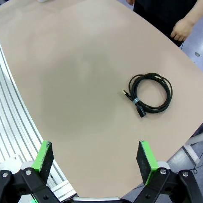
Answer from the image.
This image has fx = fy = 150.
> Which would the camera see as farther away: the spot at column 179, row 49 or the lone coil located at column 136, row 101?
When the spot at column 179, row 49 and the lone coil located at column 136, row 101 are compared by camera distance, the farther is the spot at column 179, row 49.
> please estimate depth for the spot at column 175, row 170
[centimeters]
Relative to the camera, the spot at column 175, row 170 sits at a depth of 118 centimeters.
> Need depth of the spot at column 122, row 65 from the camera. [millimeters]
Relative to the camera, the spot at column 122, row 65 sits at a depth of 497 millimeters.
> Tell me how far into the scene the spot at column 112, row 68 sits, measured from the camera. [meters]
From where the picture was taken, the spot at column 112, row 68 is about 0.49 meters away.
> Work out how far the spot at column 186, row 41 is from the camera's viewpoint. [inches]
The range from the camera to the spot at column 186, row 41 is 71 inches.
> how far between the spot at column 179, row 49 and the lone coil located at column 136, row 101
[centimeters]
The distance of the spot at column 179, row 49 from the lone coil located at column 136, row 101 is about 32 centimeters.
